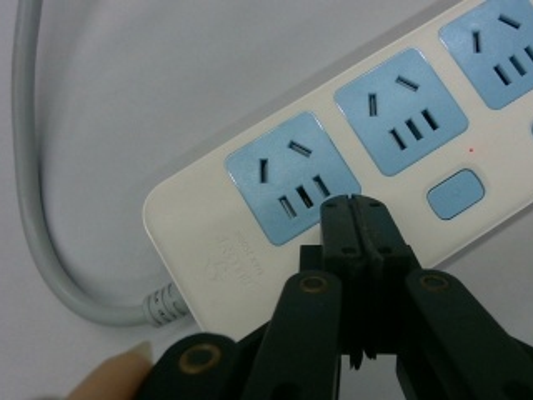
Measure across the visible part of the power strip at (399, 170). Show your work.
Physical size ≈ 7.0 cm
Endpoints: (342, 74), (449, 254)
Size in pixels = √((449 - 342)² + (254 - 74)²) = 209 px
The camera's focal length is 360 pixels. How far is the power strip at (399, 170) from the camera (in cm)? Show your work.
Distance from the camera = focal length × physical size / size in pixels = 360 × 7.0 / 209 = 12.1 cm
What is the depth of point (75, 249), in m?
0.15
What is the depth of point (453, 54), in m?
0.12
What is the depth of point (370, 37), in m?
0.15
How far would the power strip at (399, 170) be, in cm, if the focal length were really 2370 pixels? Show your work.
Distance from the camera = focal length × physical size / size in pixels = 2370 × 7.0 / 209 = 79.4 cm
